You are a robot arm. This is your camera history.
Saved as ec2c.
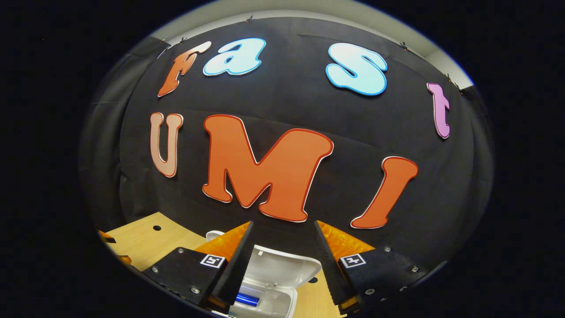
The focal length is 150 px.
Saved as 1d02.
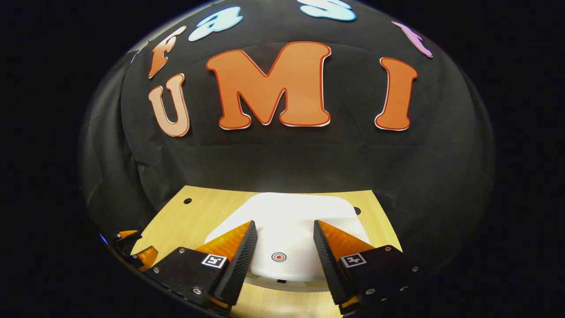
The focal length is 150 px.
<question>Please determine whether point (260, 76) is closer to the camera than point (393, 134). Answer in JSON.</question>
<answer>{"result": true}</answer>
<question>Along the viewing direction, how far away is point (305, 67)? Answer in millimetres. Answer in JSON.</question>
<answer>{"result_mm": 287}</answer>
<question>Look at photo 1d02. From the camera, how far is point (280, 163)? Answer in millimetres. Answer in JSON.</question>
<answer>{"result_mm": 536}</answer>
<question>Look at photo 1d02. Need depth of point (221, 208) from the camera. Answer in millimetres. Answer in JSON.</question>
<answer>{"result_mm": 601}</answer>
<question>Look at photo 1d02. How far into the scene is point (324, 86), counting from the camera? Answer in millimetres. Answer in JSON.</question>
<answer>{"result_mm": 325}</answer>
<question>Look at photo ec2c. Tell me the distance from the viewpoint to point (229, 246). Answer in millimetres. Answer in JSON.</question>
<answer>{"result_mm": 89}</answer>
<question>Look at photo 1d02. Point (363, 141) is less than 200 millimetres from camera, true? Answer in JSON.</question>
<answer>{"result": false}</answer>
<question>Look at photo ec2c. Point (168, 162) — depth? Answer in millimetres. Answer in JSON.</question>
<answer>{"result_mm": 435}</answer>
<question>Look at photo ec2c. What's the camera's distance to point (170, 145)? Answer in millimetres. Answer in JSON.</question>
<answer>{"result_mm": 409}</answer>
